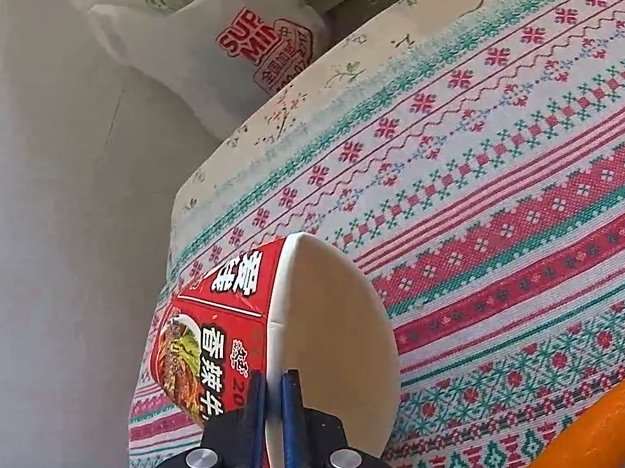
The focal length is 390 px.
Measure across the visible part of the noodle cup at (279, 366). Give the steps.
Real size ≈ 8.8 cm
Edge pixels: (181, 407), (389, 321)
Size in pixels = √((389 − 181)² + (407 − 321)²) = 225 px
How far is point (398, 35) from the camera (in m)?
0.229
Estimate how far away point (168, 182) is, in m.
0.646
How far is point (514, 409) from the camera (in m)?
0.139
